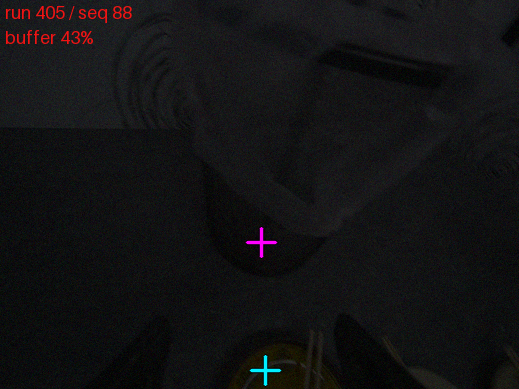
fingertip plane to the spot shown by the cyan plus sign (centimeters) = 6.7
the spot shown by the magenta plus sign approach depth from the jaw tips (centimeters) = 13.0
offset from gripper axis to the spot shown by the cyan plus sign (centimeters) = right: 1.5 / down: 17.3
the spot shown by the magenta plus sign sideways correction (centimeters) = right: 1.2
